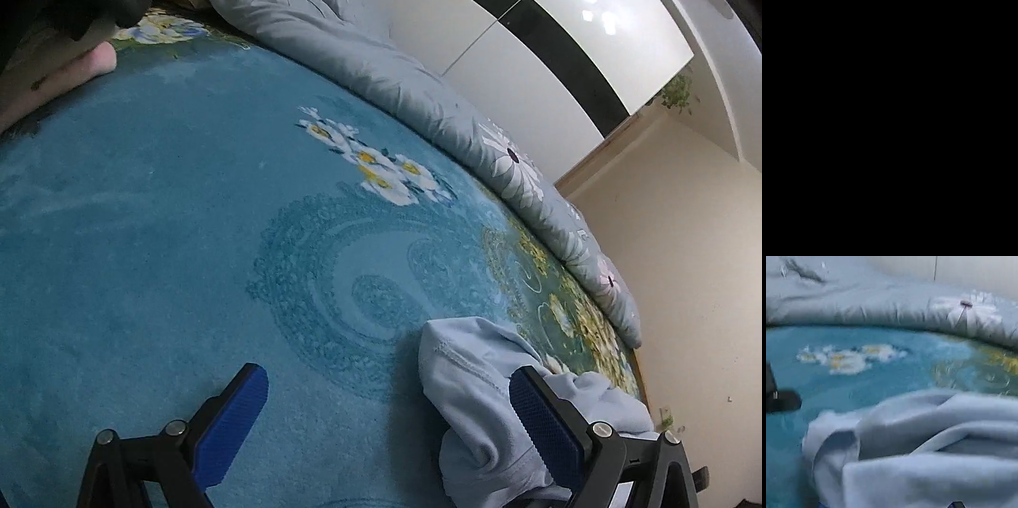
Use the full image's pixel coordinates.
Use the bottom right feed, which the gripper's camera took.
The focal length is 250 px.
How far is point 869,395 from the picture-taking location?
0.350 m

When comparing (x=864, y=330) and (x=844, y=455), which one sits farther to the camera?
(x=864, y=330)

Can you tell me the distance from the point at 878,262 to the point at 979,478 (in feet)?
5.900

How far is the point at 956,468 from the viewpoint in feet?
0.377

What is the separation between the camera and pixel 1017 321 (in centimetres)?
58.1

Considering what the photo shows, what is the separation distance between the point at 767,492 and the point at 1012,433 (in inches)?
8.66

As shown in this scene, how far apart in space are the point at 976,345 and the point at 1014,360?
0.097 meters

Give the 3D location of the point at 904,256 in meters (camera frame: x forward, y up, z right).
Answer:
(1.586, 0.909, 0.091)

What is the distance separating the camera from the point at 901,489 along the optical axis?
0.113 m

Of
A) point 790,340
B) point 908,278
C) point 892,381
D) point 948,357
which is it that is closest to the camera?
point 892,381

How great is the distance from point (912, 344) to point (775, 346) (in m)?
0.313

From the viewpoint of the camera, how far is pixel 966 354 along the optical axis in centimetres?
50.6

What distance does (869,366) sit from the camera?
432 mm

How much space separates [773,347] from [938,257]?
141.1 cm

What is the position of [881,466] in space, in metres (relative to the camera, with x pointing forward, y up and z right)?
(0.117, -0.042, -0.005)

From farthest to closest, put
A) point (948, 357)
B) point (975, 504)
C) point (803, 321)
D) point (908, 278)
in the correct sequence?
point (908, 278) > point (803, 321) > point (948, 357) > point (975, 504)

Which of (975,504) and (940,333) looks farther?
(940,333)

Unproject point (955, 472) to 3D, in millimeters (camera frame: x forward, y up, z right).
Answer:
(114, -44, 32)

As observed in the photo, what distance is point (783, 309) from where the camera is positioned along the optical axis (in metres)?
0.657

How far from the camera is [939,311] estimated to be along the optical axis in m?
0.598

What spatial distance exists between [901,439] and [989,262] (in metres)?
1.703

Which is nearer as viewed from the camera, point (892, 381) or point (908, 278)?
point (892, 381)

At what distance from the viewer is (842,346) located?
0.516m
